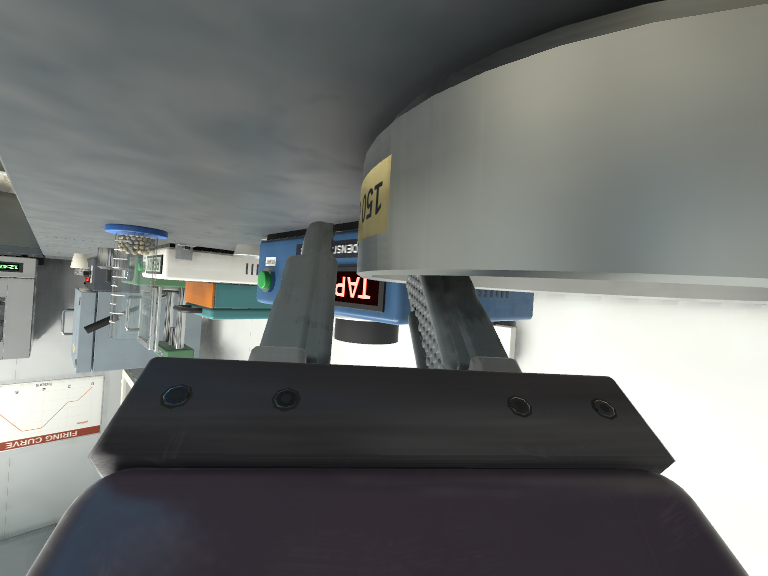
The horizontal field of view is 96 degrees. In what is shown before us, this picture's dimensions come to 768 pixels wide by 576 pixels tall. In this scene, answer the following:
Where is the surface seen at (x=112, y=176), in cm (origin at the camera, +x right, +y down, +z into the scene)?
(-17.7, -7.3, 22.4)

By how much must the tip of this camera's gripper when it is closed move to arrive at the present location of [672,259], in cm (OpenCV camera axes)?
(5.8, 0.9, -9.0)

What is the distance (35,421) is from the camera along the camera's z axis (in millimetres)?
2311

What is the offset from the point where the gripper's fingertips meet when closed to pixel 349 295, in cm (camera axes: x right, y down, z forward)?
(-2.5, 2.1, 15.2)

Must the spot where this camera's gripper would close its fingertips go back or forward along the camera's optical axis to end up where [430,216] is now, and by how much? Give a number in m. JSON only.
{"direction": "back", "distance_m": 0.062}

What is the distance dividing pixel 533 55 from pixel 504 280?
19.0 centimetres

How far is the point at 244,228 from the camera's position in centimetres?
41.2

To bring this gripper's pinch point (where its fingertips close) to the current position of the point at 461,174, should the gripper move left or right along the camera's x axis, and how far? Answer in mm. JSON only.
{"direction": "right", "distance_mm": 24}

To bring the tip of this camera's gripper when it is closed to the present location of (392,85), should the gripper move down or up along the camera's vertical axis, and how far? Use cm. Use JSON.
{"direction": "up", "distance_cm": 4.7}

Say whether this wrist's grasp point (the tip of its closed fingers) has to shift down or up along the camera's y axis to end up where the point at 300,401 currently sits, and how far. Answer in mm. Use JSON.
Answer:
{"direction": "down", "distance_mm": 34}

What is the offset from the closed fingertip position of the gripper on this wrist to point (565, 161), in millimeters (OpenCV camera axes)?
(42, -11, -82)

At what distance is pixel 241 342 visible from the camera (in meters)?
1.650

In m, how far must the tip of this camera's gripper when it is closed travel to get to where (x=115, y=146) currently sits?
0.141

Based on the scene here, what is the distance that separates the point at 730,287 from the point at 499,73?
0.190 metres

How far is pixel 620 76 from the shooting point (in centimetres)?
6.6

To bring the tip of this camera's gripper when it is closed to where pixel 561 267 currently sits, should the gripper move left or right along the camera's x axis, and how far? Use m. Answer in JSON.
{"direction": "right", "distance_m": 0.041}

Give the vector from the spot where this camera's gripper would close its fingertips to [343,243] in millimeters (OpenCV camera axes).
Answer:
(-33, -27, 167)

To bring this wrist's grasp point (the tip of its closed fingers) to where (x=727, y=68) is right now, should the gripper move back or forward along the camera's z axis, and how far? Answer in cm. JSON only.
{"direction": "back", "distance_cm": 9.2}

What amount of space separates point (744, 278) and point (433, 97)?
0.253ft

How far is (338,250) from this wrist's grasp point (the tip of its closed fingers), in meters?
0.178
